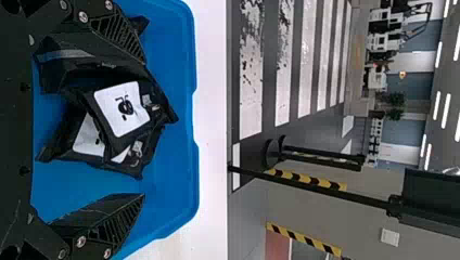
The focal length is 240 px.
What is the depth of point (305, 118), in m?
3.480
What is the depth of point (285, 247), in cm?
332.2
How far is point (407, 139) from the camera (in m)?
10.277
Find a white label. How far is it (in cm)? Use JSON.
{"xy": [117, 99], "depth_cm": 28.0}
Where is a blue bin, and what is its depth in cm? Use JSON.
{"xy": [71, 184], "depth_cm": 28.6}
